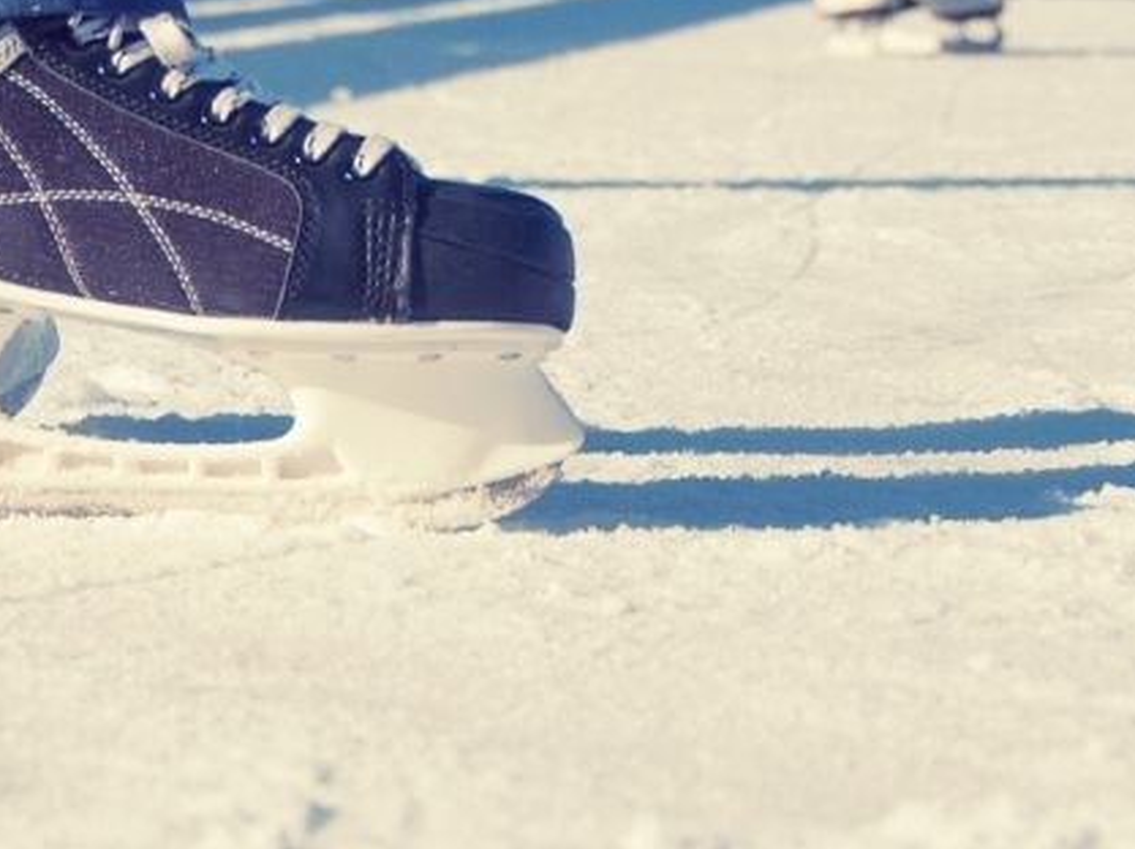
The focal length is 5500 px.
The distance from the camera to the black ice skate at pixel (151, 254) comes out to 1.95m.
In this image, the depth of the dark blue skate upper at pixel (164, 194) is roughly 1.95m.
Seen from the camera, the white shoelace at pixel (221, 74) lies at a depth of 1.99m.
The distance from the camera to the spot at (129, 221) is 1.95m.
